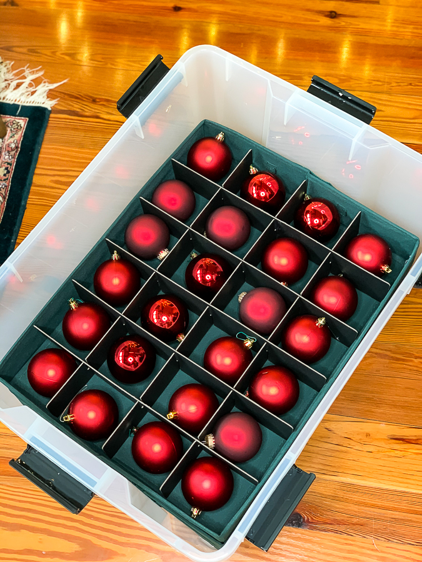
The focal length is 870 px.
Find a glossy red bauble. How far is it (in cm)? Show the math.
Position in the image: (157, 447)
Opposite edges: (152, 421), (162, 473)
Span in pixels = sqrt((162 - 152)**2 + (473 - 421)**2) = 53 px
Actual span ~ 6.8 cm
Depth = focal length * actual span / span in pixels = 870 * 6.8 / 53 = 111.6 cm
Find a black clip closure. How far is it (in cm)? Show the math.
Position in the image: (342, 99)
Opposite edges: (312, 83), (373, 116)
Span in pixels = sqrt((373 - 312)**2 + (116 - 83)**2) = 69 px
Actual span ~ 9.5 cm
Depth = focal length * actual span / span in pixels = 870 * 9.5 / 69 = 119.8 cm
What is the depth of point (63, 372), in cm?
115.0
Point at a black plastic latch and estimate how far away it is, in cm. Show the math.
Position in the image: (279, 507)
Opposite edges: (254, 544), (303, 471)
Span in pixels = sqrt((303 - 254)**2 + (544 - 471)**2) = 88 px
Actual span ~ 11.1 cm
Depth = focal length * actual span / span in pixels = 870 * 11.1 / 88 = 109.7 cm
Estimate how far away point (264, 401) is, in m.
1.118
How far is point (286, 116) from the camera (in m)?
1.237
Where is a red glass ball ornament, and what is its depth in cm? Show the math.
Position in the image: (207, 484)
Opposite edges: (194, 517), (217, 458)
Span in pixels = sqrt((217 - 194)**2 + (517 - 458)**2) = 63 px
Actual span ~ 8.1 cm
Depth = focal length * actual span / span in pixels = 870 * 8.1 / 63 = 111.9 cm
